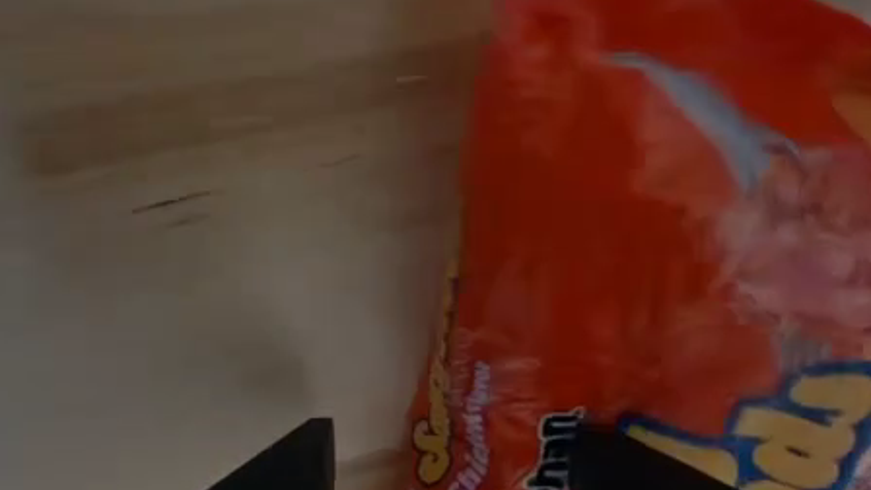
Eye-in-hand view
The gap between the jaw tips and the orange-red Maruchan packet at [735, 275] is about 54 millimeters.
